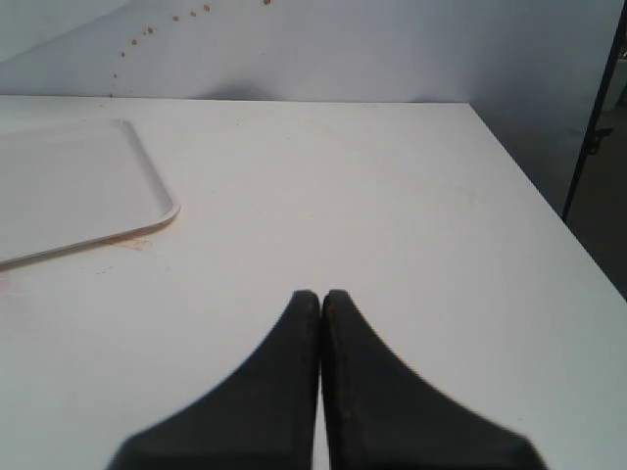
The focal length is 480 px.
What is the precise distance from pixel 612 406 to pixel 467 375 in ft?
0.292

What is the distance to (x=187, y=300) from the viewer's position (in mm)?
371

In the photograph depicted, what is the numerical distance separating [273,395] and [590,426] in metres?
0.302

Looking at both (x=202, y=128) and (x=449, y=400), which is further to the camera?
(x=202, y=128)

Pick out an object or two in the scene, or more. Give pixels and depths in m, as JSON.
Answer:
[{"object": "white tray", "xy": [70, 187], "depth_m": 0.500}]

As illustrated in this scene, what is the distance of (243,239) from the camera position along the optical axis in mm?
437

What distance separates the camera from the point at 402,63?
2.333ft

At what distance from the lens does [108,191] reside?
496mm

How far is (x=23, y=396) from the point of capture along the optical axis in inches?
11.74

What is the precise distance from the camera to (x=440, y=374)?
32.2cm

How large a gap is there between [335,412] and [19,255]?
0.408 metres

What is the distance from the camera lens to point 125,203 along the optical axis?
18.88 inches

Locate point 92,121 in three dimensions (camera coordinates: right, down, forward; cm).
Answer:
(-28.6, -12.0, 63.1)

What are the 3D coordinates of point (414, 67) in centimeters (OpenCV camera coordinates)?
(15.0, -21.8, 71.5)

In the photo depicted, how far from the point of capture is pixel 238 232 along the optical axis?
44.6cm

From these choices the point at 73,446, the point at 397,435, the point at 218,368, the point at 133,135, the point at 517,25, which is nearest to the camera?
the point at 397,435

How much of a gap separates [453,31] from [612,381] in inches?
20.35

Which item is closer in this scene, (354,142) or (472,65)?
(354,142)
